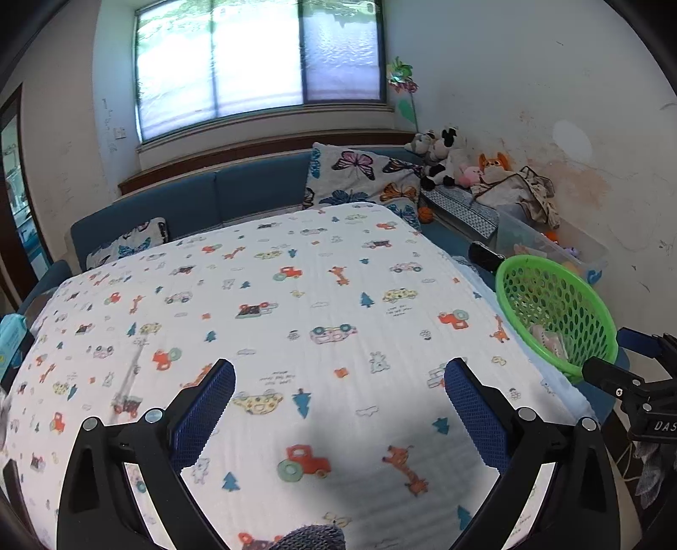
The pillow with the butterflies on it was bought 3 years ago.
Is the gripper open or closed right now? The gripper is open, with a wide gap between its two fingers.
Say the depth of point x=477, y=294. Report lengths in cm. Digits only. 33.7
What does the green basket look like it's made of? Plastic
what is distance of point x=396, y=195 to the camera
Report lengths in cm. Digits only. 120.7
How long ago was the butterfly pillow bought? 3 years ago
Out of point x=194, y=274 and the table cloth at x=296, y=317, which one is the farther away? point x=194, y=274
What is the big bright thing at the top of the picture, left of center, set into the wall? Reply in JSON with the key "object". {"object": "window"}
